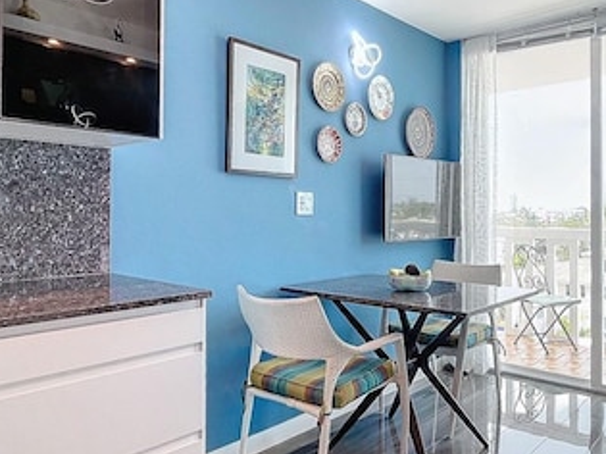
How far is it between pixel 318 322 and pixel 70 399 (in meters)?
0.85

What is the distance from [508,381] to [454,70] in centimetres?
237

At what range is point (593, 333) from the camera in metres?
3.33

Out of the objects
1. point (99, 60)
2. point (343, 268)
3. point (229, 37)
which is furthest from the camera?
point (343, 268)

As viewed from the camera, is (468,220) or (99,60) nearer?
(99,60)

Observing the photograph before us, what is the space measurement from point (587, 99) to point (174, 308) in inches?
122

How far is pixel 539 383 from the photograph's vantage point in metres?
3.55

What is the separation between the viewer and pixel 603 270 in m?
3.30

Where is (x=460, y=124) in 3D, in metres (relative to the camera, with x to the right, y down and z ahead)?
(1.24, -0.81, 3.85)

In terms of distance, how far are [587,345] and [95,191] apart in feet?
11.3

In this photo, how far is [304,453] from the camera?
8.75ft

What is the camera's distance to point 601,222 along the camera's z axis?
3279 mm

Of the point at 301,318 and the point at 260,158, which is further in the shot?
the point at 260,158

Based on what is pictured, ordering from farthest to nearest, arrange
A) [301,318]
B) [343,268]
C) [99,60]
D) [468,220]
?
[468,220] → [343,268] → [301,318] → [99,60]

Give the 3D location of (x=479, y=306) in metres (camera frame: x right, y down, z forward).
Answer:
(0.78, 0.34, 2.20)

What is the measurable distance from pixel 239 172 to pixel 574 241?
2636 mm

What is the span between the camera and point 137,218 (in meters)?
2.16

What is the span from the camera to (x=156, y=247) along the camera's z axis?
7.32ft

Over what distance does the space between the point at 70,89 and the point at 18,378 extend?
2.66 ft

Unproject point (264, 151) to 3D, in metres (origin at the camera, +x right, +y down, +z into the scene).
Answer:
(-0.18, -0.39, 2.60)

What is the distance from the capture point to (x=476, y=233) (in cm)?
370

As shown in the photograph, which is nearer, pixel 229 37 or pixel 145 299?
pixel 145 299

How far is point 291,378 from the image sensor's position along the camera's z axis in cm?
215
